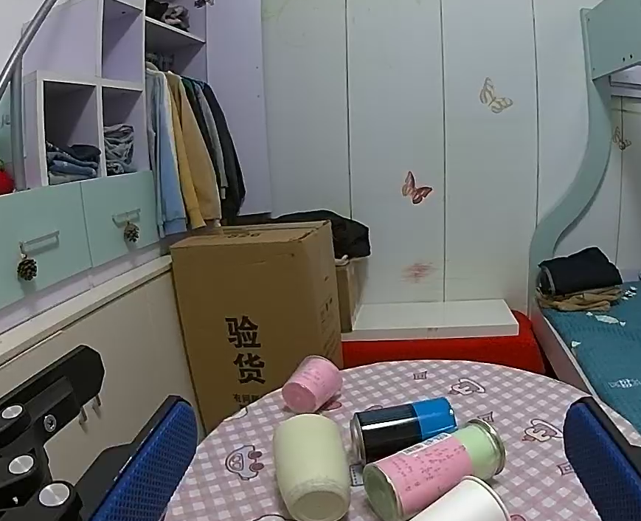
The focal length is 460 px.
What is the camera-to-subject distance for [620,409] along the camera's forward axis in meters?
0.875

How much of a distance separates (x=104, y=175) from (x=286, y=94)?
90.6 cm

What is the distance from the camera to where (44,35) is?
1.140 m

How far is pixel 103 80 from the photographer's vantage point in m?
1.143

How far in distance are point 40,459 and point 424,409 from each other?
0.442 metres

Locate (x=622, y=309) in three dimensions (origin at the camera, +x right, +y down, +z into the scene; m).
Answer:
(1.131, 0.182, 1.444)

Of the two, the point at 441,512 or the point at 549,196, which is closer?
the point at 441,512

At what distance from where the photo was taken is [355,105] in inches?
70.15

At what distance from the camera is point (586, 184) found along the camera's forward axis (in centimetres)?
162.9

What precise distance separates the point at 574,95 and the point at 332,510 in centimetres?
182.9

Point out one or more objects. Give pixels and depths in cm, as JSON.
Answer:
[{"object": "black-and-blue can", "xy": [403, 425], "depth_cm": 45.7}, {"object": "small pink cup", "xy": [311, 383], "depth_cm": 59.4}, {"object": "pink-and-green labelled jar", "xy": [431, 468], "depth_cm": 37.6}, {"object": "cream cup", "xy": [309, 479], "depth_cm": 37.7}]

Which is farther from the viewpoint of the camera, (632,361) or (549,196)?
(549,196)

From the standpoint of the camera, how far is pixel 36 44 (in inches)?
45.29

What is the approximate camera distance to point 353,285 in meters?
1.784

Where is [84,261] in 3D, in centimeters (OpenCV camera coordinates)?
(-62.9, -0.1, 109.6)

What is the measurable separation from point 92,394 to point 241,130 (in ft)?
5.883

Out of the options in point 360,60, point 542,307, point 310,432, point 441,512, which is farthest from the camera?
point 360,60

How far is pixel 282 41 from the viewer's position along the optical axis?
1774mm
